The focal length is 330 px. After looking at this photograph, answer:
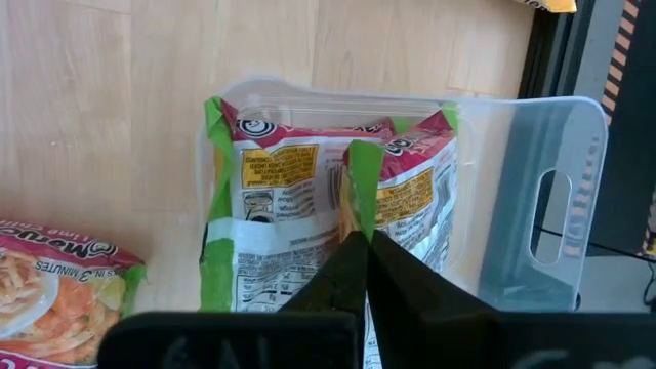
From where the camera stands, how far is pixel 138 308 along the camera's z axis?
7.41 inches

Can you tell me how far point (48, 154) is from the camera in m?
0.160

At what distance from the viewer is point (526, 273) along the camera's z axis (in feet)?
0.769

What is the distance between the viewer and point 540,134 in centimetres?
23.2

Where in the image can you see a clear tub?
(533,113)

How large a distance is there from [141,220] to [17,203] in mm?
54

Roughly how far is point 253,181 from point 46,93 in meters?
0.124

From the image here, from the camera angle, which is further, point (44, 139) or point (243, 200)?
point (44, 139)

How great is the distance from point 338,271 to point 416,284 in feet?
0.056

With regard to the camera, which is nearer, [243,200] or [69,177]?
[243,200]

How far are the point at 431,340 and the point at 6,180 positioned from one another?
202 mm

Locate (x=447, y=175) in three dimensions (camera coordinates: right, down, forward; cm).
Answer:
(5.0, -0.5, 14.0)

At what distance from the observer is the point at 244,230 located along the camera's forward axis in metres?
0.114

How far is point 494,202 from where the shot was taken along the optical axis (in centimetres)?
25.7

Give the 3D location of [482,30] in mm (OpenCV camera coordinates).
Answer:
(104, -106, 223)

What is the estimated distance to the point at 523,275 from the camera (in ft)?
0.777

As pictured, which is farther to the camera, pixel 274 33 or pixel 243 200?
pixel 274 33

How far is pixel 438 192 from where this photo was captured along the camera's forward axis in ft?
0.433
